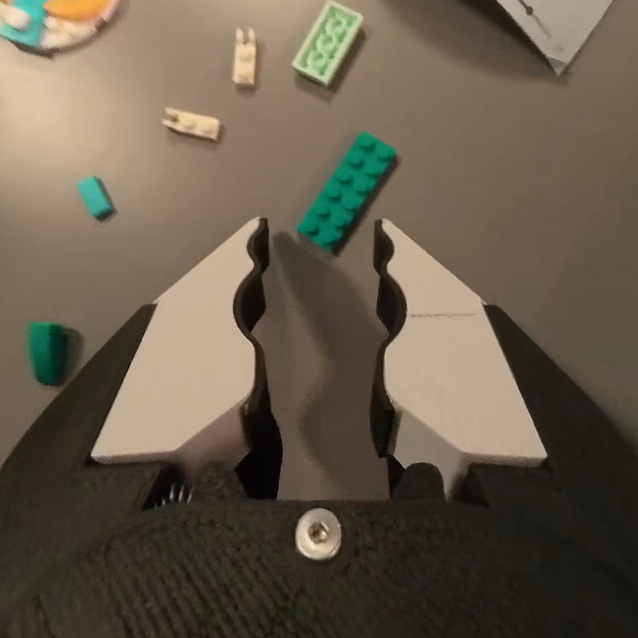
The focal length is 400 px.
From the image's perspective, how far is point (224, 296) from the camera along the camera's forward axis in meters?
0.10

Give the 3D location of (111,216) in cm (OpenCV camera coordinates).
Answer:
(-8.6, -4.4, 16.0)

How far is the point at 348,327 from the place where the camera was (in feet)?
0.51

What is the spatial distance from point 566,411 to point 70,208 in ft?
0.60

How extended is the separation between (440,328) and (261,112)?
0.395ft

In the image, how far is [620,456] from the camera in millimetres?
66

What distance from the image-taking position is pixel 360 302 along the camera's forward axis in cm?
15.5

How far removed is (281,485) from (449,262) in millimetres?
106

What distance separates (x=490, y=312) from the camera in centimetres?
9.2

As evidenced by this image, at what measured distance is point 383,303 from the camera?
0.352ft

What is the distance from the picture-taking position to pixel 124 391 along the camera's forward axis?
3.02 inches

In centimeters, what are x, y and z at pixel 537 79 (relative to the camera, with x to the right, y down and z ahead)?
(8.8, -9.7, 14.5)

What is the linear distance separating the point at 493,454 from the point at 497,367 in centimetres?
1.9

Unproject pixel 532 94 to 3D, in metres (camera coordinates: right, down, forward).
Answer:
(0.086, -0.091, 0.146)

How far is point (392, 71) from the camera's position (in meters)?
0.15

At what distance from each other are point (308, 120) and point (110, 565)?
150 mm

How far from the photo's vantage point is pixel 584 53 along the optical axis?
143 mm

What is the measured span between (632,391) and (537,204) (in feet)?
0.25
